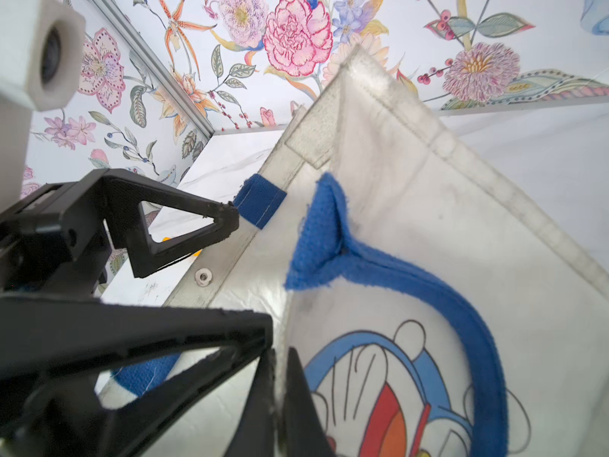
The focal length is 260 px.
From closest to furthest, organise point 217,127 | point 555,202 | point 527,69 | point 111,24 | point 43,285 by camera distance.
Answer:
point 43,285 < point 555,202 < point 527,69 < point 111,24 < point 217,127

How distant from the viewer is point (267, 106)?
638 mm

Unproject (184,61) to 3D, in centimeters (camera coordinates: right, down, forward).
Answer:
(-31.7, -41.2, 63.0)

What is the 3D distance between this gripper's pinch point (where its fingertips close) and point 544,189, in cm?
37.4

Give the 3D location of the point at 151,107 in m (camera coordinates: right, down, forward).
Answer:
(-0.439, -0.322, 0.676)

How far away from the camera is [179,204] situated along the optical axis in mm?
144

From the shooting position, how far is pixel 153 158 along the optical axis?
0.706 m

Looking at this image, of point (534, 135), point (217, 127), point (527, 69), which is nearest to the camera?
point (534, 135)

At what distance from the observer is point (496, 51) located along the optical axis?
15.03 inches

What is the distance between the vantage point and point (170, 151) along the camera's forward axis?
2.431ft

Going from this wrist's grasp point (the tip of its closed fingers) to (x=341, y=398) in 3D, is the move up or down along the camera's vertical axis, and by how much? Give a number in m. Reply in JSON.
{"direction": "down", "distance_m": 0.038}

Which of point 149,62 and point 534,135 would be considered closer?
point 534,135

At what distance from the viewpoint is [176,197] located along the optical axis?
0.465 ft

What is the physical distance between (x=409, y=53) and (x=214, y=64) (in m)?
0.445

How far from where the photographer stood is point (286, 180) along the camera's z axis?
160mm

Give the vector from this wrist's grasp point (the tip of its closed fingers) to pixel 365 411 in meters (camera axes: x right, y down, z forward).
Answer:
(0.042, 0.046, 0.051)

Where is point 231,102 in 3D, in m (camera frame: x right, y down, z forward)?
(-0.205, -0.327, 0.683)

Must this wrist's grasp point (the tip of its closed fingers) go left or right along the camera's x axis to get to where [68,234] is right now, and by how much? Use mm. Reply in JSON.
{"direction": "left", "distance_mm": 83}

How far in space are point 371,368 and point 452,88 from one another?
45.2 cm

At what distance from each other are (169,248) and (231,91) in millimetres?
615

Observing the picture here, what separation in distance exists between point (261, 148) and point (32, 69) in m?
0.576

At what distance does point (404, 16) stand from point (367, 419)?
471 millimetres

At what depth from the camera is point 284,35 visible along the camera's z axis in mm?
480

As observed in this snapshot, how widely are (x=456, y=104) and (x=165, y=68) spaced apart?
0.726 meters

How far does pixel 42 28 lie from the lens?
2.36 inches

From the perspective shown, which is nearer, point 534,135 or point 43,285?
point 43,285

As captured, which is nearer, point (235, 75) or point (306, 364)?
point (306, 364)
